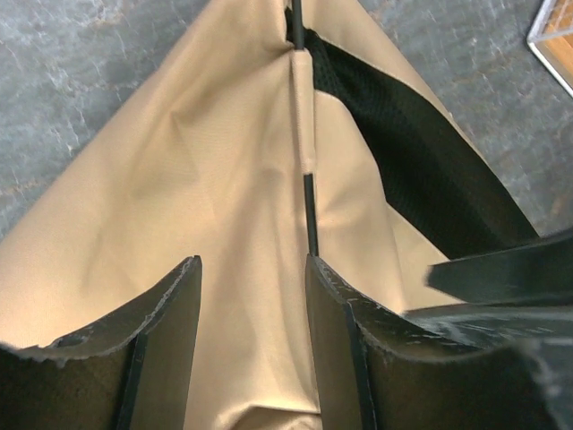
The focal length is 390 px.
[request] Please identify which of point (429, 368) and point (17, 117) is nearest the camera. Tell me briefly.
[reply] Comparing point (429, 368) and point (17, 117), the smaller distance from the camera belongs to point (429, 368).
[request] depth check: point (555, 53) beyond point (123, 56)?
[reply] Yes.
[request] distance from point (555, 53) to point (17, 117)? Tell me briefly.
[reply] The Euclidean distance from point (555, 53) to point (17, 117) measures 449 mm.
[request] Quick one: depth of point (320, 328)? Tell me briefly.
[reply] Point (320, 328) has a depth from the camera of 114 mm.
